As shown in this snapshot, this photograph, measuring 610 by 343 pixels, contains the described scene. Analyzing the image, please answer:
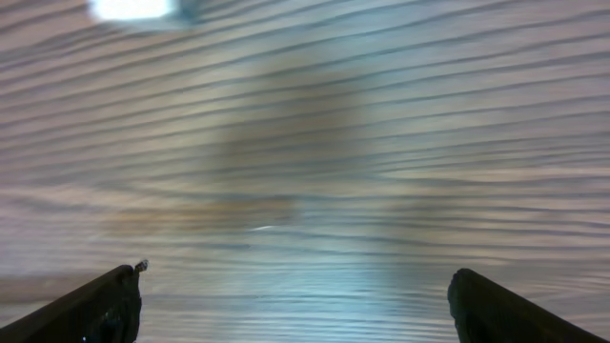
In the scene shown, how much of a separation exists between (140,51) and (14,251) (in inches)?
5.92

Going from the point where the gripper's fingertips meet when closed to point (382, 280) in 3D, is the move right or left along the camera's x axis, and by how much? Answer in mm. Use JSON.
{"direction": "right", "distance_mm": 46}

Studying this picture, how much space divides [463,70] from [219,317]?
19.5 centimetres

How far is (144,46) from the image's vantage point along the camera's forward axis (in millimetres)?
156

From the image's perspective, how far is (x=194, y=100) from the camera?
160 millimetres

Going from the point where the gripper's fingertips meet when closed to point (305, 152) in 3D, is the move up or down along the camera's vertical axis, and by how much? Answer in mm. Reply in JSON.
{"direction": "up", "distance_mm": 44}

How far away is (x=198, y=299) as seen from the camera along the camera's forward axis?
189mm

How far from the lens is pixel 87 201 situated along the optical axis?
0.179 metres

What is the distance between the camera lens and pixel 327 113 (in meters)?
0.157

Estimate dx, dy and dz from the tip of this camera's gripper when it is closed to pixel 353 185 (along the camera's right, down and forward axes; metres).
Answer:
(0.027, -0.027, 0.070)

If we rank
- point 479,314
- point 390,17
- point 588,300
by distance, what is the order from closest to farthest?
1. point 479,314
2. point 390,17
3. point 588,300

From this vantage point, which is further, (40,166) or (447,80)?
(40,166)

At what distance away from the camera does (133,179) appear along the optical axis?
0.568ft

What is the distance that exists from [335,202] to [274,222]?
3.5cm

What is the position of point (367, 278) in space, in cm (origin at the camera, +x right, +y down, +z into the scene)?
(3.7, 6.2, 17.7)

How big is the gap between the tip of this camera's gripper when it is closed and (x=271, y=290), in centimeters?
9.8

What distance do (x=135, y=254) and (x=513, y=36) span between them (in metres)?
0.232

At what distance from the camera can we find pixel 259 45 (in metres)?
0.152

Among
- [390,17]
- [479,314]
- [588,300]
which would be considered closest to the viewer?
[479,314]

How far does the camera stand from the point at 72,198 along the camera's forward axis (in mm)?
179

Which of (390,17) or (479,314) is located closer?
(479,314)

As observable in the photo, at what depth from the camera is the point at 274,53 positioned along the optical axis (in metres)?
0.152

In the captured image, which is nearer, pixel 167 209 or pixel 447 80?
pixel 447 80

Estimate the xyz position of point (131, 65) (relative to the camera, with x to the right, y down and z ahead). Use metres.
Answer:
(-0.088, -0.054, 0.159)

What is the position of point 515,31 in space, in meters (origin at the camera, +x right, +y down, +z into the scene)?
(0.099, -0.064, 0.142)

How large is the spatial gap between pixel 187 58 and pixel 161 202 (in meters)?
0.080

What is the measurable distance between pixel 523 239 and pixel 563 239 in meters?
0.020
